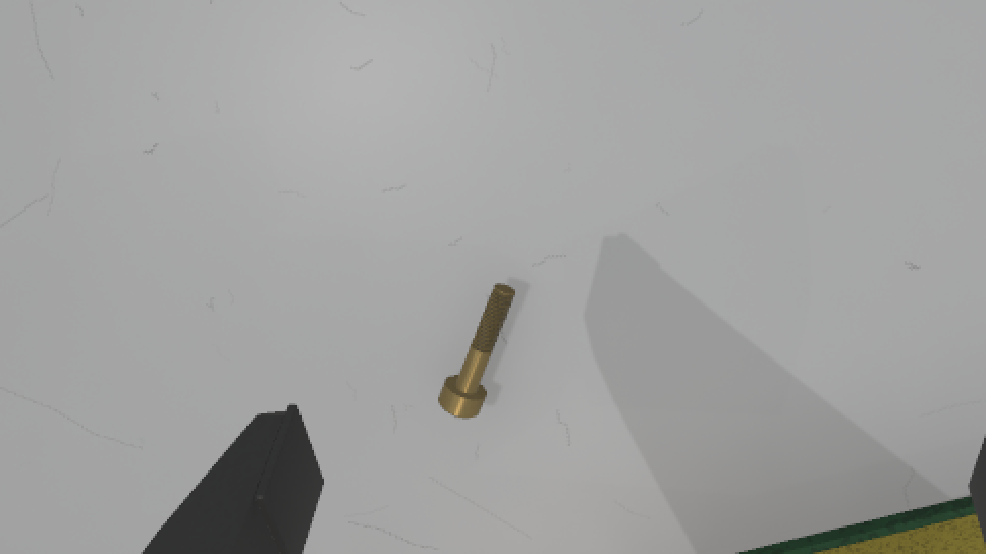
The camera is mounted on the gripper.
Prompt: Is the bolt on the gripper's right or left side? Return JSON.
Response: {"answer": "left"}

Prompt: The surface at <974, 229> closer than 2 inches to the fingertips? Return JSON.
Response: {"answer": false}

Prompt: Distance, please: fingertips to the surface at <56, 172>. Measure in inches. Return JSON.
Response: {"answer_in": 6.1}

